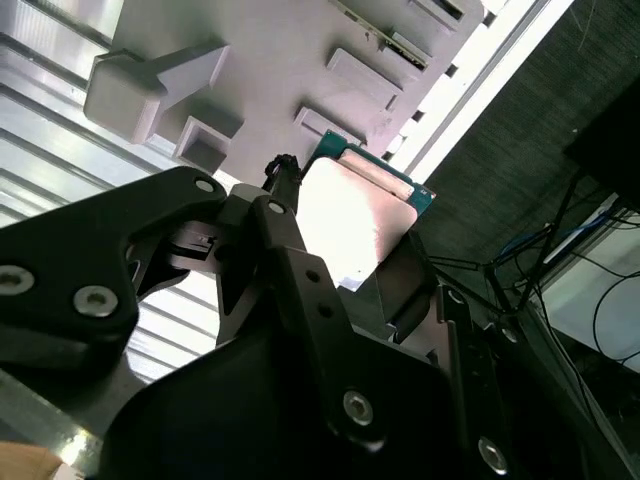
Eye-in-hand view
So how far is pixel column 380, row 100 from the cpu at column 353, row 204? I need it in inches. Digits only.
6.8
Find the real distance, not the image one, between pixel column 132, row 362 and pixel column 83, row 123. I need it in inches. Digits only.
11.6
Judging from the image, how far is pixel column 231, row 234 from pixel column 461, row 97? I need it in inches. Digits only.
10.2
